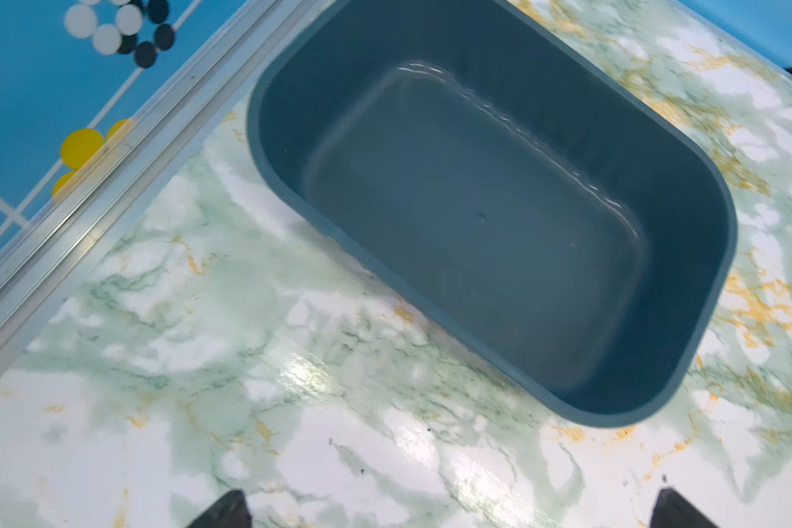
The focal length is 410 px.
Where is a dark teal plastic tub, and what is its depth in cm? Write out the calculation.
Position in the image: (292, 100)
Opposite edges: (303, 31), (702, 337)
Apparent size = sqrt((702 - 303)^2 + (337 - 31)^2) = 503 px
Physical size ≈ 24.5 cm
Distance from the camera = focal length * physical size / apparent size = 410 * 24.5 / 503 = 20.0 cm
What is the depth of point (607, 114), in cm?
24.8
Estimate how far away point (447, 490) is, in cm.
22.8
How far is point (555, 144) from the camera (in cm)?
28.4
